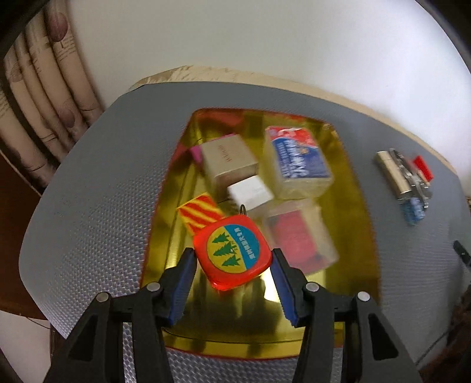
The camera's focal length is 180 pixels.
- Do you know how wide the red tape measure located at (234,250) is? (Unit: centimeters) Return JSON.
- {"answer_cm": 4.3}
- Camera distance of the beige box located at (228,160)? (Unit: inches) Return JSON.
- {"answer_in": 6.5}
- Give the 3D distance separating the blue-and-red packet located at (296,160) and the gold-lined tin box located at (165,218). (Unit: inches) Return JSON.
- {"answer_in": 5.6}
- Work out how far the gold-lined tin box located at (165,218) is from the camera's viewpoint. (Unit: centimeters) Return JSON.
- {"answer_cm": 15.0}
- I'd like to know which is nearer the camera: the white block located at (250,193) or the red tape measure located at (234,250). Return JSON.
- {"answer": "red tape measure"}
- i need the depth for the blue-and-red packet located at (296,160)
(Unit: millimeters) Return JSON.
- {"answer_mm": 182}
